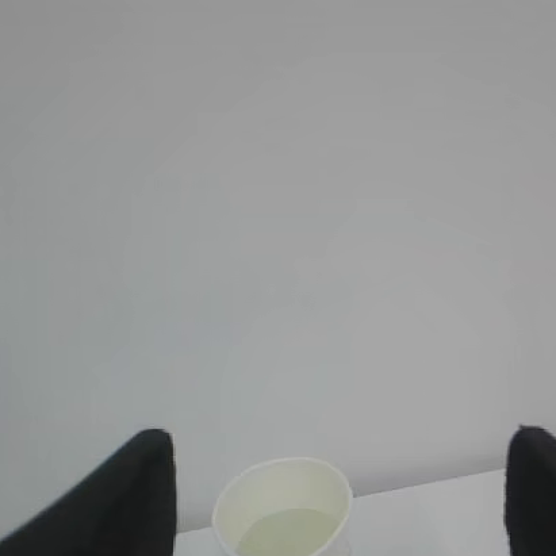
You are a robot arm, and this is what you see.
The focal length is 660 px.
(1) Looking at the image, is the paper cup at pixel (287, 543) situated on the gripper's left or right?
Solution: left
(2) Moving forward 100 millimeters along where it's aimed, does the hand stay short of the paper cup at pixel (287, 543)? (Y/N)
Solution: Y
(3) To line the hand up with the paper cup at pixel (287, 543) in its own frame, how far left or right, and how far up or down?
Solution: left by 28 millimeters / down by 207 millimeters
